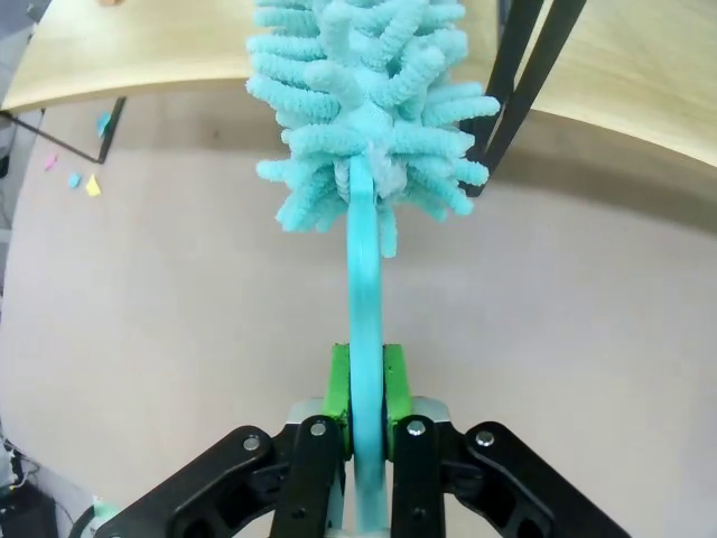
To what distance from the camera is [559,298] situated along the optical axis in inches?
12.90

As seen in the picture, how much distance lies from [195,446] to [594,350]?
0.391m

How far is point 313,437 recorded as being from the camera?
9.7 cm

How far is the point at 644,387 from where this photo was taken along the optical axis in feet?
1.013

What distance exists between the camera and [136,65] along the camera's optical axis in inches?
8.61

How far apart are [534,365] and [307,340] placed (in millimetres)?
202

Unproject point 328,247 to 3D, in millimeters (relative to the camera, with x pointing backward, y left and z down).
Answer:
(-356, 26, -27)

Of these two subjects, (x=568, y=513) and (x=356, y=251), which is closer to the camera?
(x=568, y=513)

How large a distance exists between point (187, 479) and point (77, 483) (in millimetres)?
473

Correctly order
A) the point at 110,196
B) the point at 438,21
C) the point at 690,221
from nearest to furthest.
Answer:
the point at 438,21, the point at 690,221, the point at 110,196

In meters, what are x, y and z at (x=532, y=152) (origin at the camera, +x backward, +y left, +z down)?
(-0.341, -0.162, -0.116)

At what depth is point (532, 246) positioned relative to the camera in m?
0.335

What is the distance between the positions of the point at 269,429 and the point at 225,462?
0.927ft

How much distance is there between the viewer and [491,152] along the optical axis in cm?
24.4

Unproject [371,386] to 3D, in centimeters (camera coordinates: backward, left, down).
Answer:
(-11.4, -0.4, 3.1)

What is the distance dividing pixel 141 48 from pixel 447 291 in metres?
0.308

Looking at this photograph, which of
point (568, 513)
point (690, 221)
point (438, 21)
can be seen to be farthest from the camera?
point (690, 221)

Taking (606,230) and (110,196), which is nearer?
(606,230)

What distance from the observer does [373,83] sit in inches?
4.16

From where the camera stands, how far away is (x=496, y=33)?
0.193 metres

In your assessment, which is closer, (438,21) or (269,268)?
(438,21)

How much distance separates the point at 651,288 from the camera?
1.037ft

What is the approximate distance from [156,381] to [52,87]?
293mm
